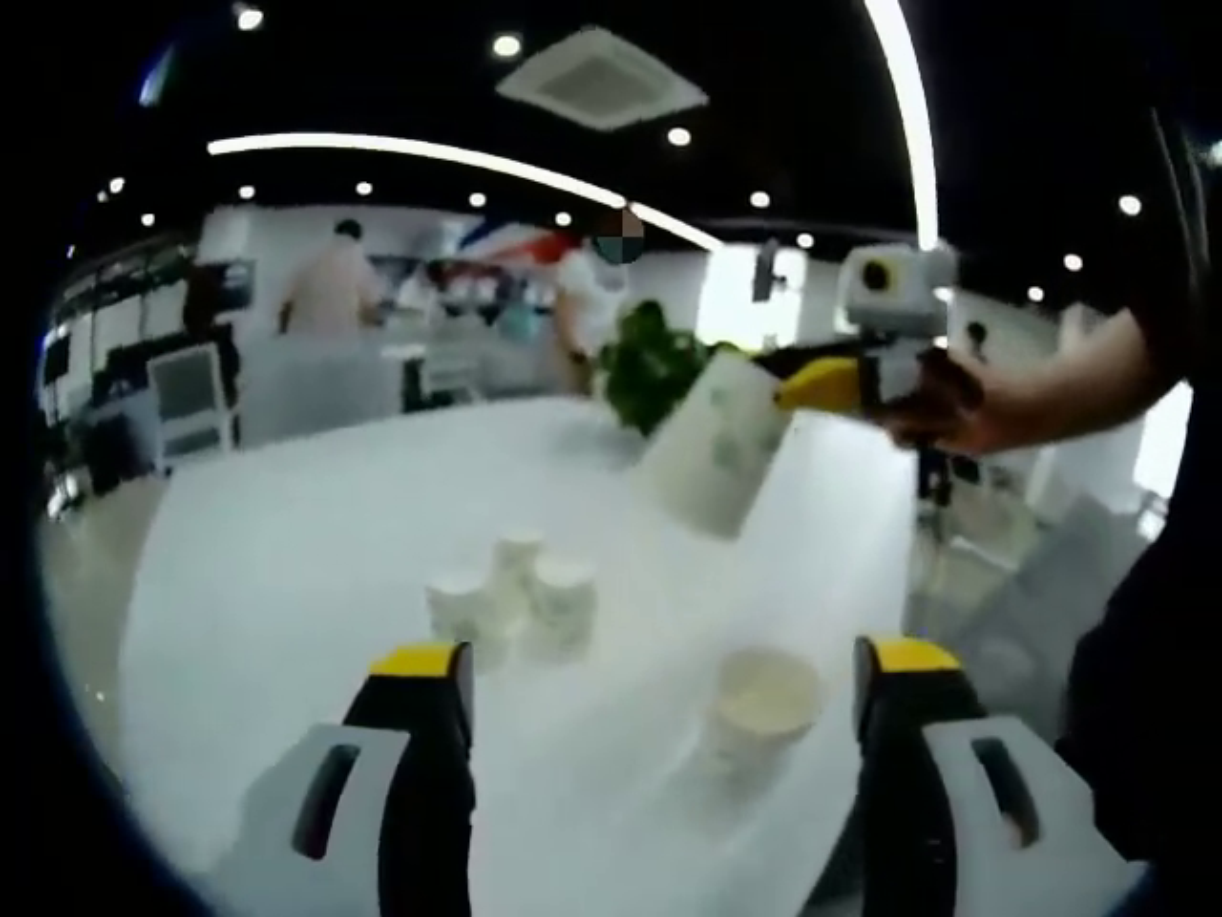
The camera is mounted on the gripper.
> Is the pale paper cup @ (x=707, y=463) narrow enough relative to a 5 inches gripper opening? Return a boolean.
True
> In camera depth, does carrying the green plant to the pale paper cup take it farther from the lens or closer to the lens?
Closer.
